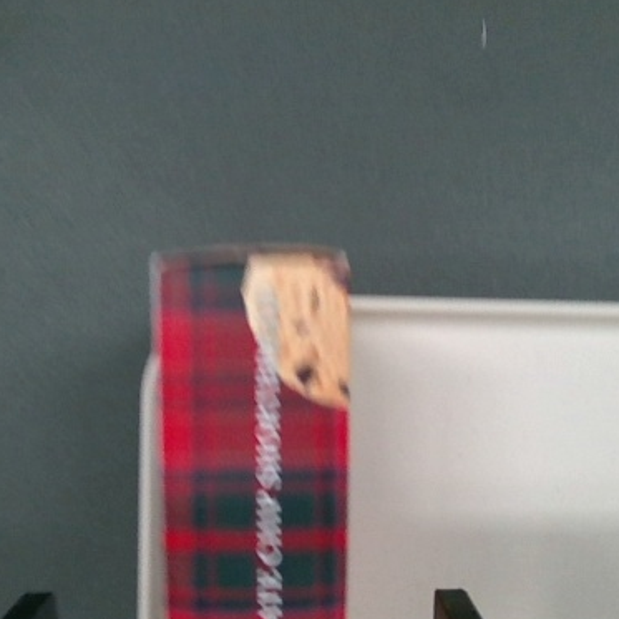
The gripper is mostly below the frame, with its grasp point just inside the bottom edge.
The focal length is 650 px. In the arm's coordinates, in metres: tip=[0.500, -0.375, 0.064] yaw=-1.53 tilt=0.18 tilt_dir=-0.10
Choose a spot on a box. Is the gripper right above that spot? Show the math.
Box: at (249, 528)
Where the gripper would land: (240, 593)
Error right in the picture: about 0.004 m
Error up in the picture: about 0.023 m
Picture right, in the arm's axes = (cos(yaw), sin(yaw)) = (cos(-1.53), sin(-1.53)) = (0.041, -0.999)
Picture up, in the arm's axes = (-sin(yaw), cos(yaw)) = (0.999, 0.041)
Move = error right * picture right + error up * picture up = 0.004 * (0.041, -0.999) + 0.023 * (0.999, 0.041) = (0.023, -0.003) m
New position = tip + move = (0.500, -0.375) + (0.023, -0.003) = (0.523, -0.378) m
Length of the move = sqrt(0.023^2 + (-0.003)^2) = 0.023 m
Lined up (within 0.02 m)? 0.023 >= 0.02, so no
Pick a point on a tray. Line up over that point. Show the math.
Tray: at (583, 511)
Where the gripper would land: (240, 593)
Error right in the picture: about 0.122 m
Error up in the picture: about 0.006 m
Picture right, in the arm's axes = (cos(yaw), sin(yaw)) = (cos(-1.53), sin(-1.53)) = (0.041, -0.999)
Picture up, in the arm's axes = (-sin(yaw), cos(yaw)) = (0.999, 0.041)
Move = error right * picture right + error up * picture up = 0.122 * (0.041, -0.999) + 0.006 * (0.999, 0.041) = (0.011, -0.122) m
New position = tip + move = (0.500, -0.375) + (0.011, -0.122) = (0.511, -0.497) m
Length of the move = sqrt(0.011^2 + (-0.122)^2) = 0.122 m
Lined up before the move (within 0.02 m)? 0.122 >= 0.02, so no
